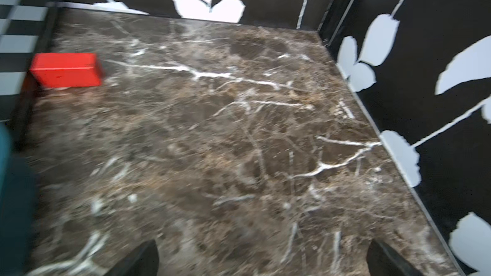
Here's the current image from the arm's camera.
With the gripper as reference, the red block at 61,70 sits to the left.
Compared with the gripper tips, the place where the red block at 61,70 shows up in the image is higher.
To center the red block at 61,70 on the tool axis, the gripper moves 24cm to the left and 4cm up.
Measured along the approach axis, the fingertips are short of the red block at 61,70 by 19cm.
